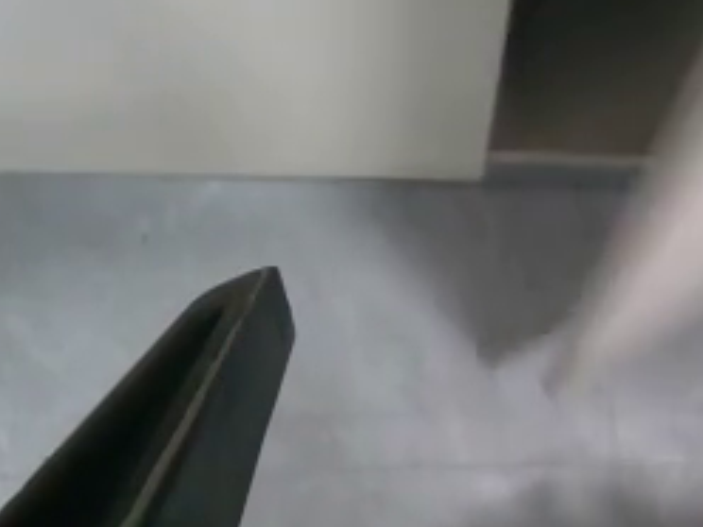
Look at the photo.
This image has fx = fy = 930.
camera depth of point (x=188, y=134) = 665 millimetres
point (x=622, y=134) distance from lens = 715 millimetres
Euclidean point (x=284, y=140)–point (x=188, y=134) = 62 millimetres
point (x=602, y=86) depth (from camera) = 731 millimetres
